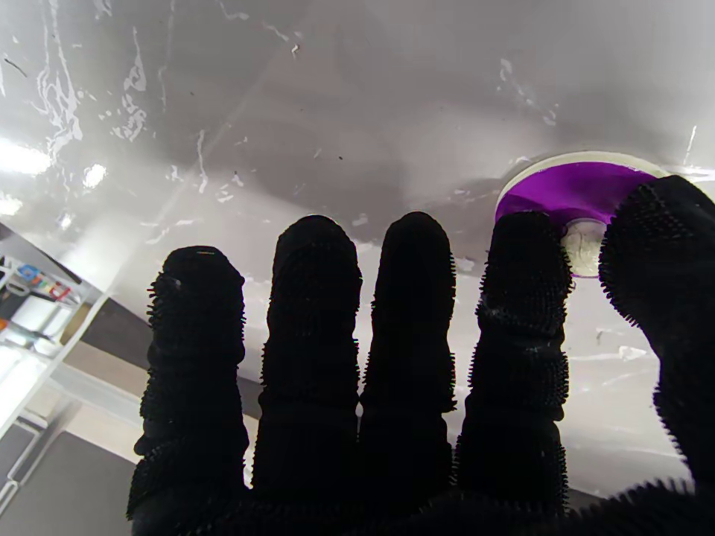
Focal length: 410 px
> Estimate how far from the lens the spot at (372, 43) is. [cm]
about 8.2 cm
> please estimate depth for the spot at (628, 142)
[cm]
about 7.7 cm
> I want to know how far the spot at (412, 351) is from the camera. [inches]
about 3.5 in
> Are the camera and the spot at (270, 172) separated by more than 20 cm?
no
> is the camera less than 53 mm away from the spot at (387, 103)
no
